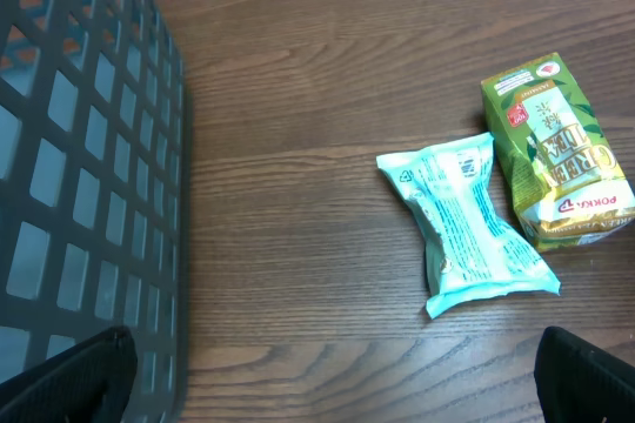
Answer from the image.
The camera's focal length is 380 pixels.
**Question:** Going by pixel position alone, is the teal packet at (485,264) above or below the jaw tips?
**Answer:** Above.

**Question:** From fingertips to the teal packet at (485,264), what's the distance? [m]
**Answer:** 0.173 m.

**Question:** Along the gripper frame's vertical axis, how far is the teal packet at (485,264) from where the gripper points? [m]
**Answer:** Down by 0.062 m.

